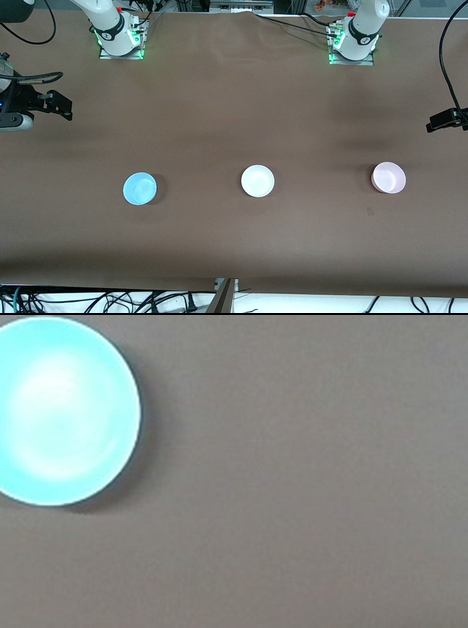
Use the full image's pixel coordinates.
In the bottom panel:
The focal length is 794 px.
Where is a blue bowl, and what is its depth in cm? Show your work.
Location: (48, 412)
Opposite edges: (48, 315), (48, 506)
Size in the image = 506 − 315 = 191 px
Actual size ≈ 12.4 cm
Distance from the camera = focal length × actual size ÷ size in the image = 794 × 12.4 ÷ 191 = 51.5 cm
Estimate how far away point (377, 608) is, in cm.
57.0
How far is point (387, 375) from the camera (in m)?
0.546
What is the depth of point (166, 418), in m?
0.552
